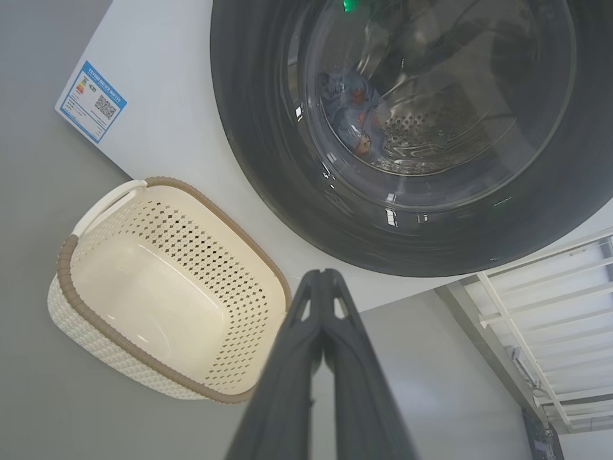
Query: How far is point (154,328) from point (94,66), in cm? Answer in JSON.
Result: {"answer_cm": 36.4}
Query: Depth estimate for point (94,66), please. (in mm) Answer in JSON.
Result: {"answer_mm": 400}
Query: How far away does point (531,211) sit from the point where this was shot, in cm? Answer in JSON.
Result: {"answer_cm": 34.7}
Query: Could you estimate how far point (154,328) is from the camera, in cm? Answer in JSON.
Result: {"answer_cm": 47.7}
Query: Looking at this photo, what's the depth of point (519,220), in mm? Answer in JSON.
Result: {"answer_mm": 356}
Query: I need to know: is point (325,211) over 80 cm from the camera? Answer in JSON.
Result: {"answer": false}
